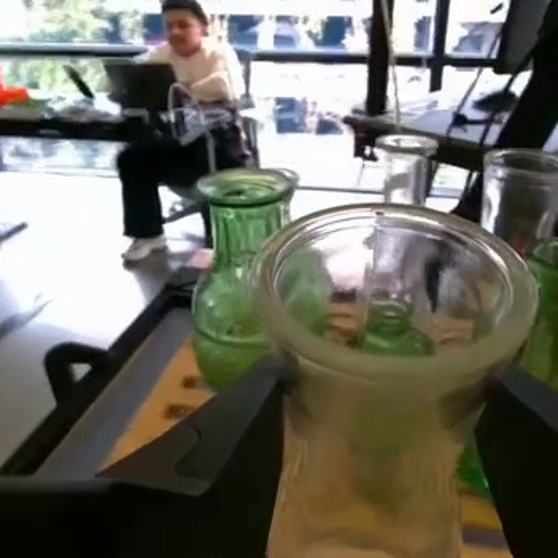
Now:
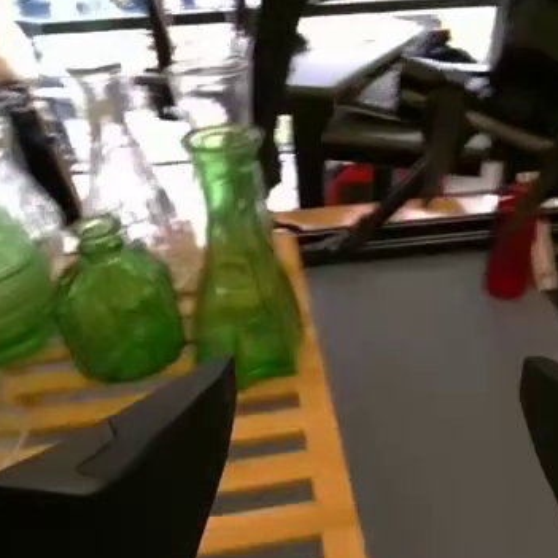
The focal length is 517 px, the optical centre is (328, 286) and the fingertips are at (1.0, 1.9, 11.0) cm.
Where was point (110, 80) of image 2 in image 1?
[416, 160]
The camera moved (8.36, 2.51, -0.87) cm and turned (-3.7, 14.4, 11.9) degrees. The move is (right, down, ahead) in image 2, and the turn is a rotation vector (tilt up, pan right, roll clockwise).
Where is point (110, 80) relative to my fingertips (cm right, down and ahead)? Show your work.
In image 1: (416, 160)
Lens distortion: small
Without the rotation = (416, 160) rotated by (3.7, -14.4, -11.9) degrees = (255, 123)
Parallax in x = 255 − 110 = 145 px
Pixels from centre = 255 − 328 = -73 px
Depth = (focal length × move right − pixels from centre × move ahead) ÷ parallax = (517 × 8.36 − (-73) × (-0.87)) ÷ 145 = (4322.12 − 63.51) ÷ 145 = 4258.61 ÷ 145 = 29.4 cm
Right of the camera ≈ -12.6 cm
Down from the camera ≈ -11.9 cm
From the fingertips = (right, down, depth) − fingertips = (-12.6, -11.9, 29.4) − (1.0, 1.9, 11.0) = (-13.6, -13.8, 18.4) cm
Between the fingers? no
